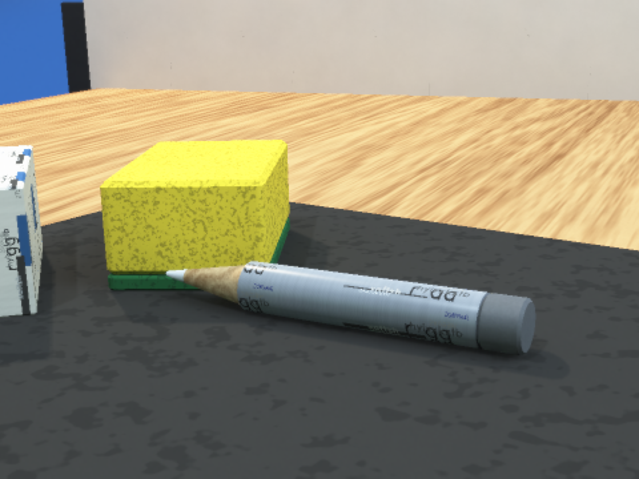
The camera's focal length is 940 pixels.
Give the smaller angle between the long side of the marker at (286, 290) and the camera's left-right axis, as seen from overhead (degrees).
28
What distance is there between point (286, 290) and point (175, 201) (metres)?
0.059
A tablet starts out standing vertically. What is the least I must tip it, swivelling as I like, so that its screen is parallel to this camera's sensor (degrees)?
15
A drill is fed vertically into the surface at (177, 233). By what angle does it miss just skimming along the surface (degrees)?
0
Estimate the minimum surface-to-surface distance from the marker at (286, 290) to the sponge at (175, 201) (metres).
0.004
